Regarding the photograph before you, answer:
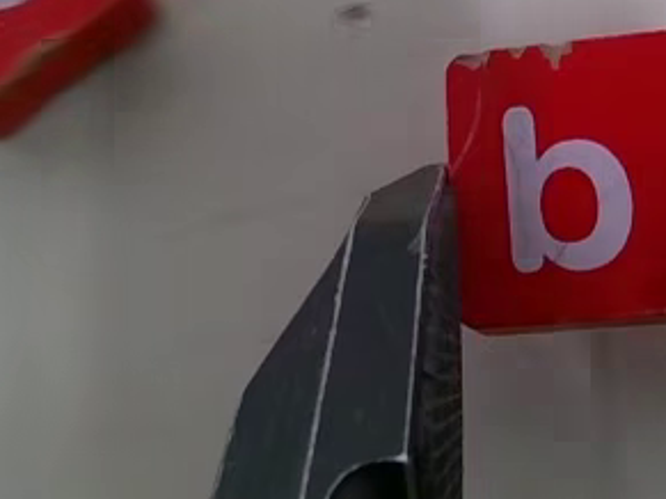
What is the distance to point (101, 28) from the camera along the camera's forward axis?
120 millimetres

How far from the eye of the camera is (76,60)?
0.399 ft

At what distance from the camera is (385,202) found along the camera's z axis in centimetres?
9.2

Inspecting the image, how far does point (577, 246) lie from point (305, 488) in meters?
0.046

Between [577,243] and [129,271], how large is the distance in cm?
5.6

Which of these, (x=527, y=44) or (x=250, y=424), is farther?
(x=527, y=44)

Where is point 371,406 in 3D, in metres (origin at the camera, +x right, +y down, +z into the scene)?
(0.003, 0.011, 0.066)

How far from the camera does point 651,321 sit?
0.308 feet

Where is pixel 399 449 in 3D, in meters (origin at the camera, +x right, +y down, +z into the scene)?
(0.005, 0.014, 0.063)

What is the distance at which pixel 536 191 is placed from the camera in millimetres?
98

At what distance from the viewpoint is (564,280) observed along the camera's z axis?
96 millimetres

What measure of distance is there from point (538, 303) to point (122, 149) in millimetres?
58

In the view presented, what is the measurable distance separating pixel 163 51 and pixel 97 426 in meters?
0.048

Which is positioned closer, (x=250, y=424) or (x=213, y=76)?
(x=250, y=424)

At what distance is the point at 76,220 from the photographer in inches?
4.77

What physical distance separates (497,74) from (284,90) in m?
0.028

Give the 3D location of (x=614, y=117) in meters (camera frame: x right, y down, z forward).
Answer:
(0.031, -0.014, 0.096)

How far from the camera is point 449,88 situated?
4.17 inches

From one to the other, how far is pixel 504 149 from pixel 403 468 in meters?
0.047

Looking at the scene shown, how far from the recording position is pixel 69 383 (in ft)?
0.388
